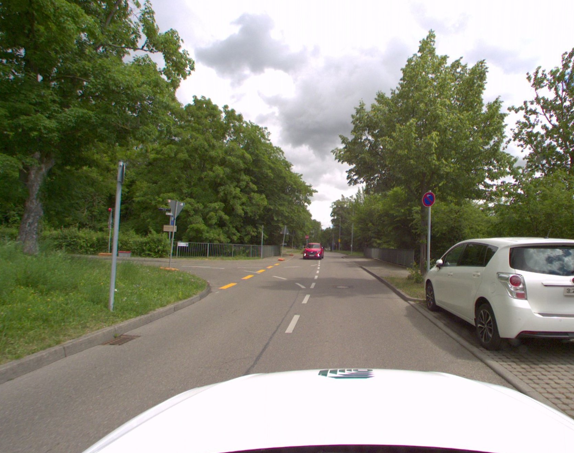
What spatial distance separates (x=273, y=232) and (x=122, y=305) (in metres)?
29.7

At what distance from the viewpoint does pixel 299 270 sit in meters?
19.2

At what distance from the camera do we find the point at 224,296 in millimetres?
9924

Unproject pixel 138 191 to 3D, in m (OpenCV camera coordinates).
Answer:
(-11.55, -2.69, 29.29)

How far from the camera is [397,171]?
11064 mm

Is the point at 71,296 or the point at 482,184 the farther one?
the point at 482,184

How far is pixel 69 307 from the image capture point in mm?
6346

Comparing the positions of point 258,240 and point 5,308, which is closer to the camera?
point 5,308

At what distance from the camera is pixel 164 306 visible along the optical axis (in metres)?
7.75

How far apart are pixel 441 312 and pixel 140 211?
105 ft

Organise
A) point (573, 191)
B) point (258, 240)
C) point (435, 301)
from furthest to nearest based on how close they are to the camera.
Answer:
point (258, 240)
point (573, 191)
point (435, 301)

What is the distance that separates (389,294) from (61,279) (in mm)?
7867

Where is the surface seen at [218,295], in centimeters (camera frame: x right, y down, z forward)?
(-193, 203, 1027)

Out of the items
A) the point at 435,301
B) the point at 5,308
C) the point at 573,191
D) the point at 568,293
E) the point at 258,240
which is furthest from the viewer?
the point at 258,240

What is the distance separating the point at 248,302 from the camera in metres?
8.91

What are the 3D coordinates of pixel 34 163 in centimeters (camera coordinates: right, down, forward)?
(-674, -167, 1047)

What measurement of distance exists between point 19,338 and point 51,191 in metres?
9.09

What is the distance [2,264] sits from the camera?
252 inches

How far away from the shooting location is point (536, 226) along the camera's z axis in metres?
11.0

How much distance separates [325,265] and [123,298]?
56.9ft

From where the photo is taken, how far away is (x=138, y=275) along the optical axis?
34.5 feet

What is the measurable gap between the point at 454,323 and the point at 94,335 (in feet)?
19.8

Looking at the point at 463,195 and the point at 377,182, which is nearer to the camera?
the point at 463,195
